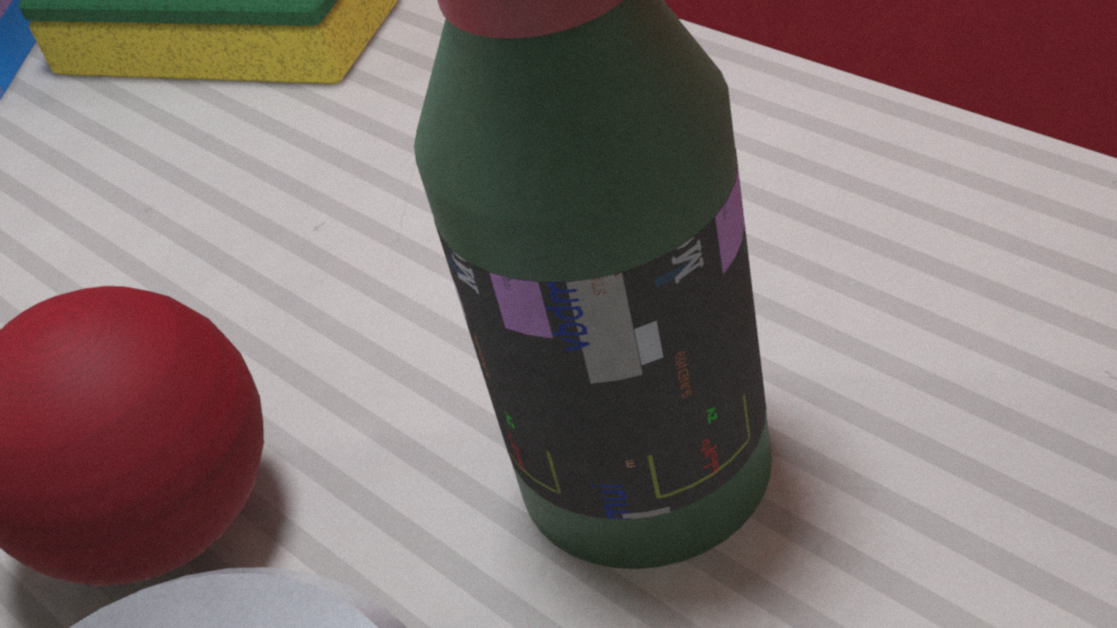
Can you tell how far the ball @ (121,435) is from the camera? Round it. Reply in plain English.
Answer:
That's 0.23 metres.
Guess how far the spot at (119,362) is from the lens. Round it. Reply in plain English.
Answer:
I'd say 0.24 metres.
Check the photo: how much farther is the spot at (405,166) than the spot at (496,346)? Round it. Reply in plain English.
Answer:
Close to 0.14 metres.
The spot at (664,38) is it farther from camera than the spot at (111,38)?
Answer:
No.
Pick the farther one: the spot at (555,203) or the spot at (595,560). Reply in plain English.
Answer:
I'd go with the spot at (595,560).
